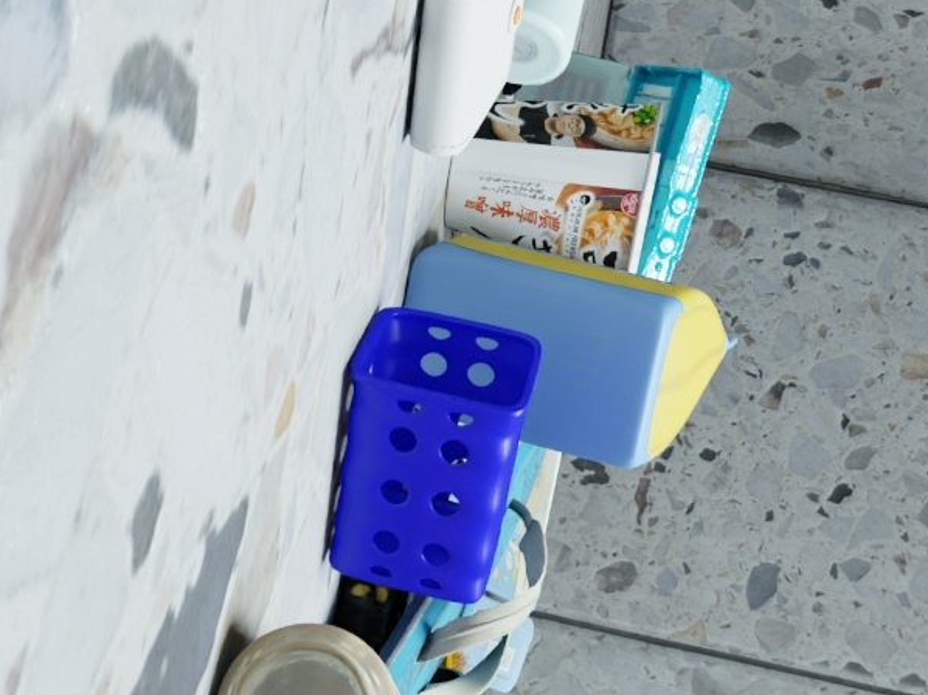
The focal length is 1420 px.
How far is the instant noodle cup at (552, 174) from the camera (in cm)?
92.3
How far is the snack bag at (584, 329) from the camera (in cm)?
86.8
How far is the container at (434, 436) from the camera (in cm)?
70.2
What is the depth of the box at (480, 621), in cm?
101.4
